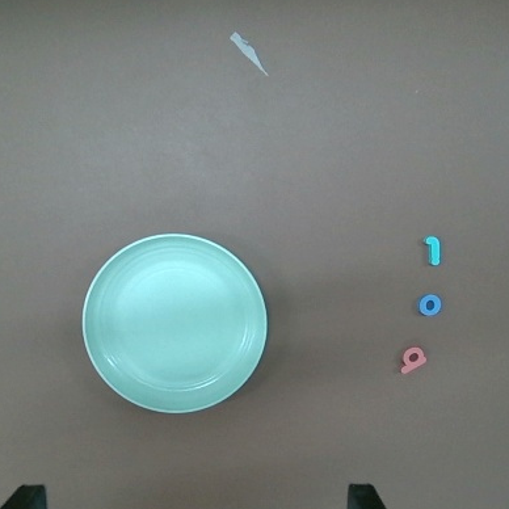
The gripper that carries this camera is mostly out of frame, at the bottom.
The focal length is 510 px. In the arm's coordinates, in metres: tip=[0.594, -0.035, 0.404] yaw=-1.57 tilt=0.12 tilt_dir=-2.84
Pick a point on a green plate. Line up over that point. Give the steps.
Green plate: at (176, 318)
Spot straight below the gripper: (208, 285)
Error right in the picture: about -0.036 m
Error up in the picture: about -0.036 m
Picture right, in the arm's axes = (cos(yaw), sin(yaw)) = (cos(-1.57), sin(-1.57)) = (0.001, -1.000)
Picture up, in the arm's axes = (-sin(yaw), cos(yaw)) = (1.000, 0.001)
Move = error right * picture right + error up * picture up = -0.036 * (0.001, -1.000) + (-0.036) * (1.000, 0.001) = (-0.036, 0.036) m
Target = tip + move = (0.594, -0.035) + (-0.036, 0.036) = (0.558, 0.001) m
Length of the move = sqrt((-0.036)^2 + 0.036^2) = 0.051 m
Lined up before moving (within 0.02 m)? 0.051 >= 0.02, so no
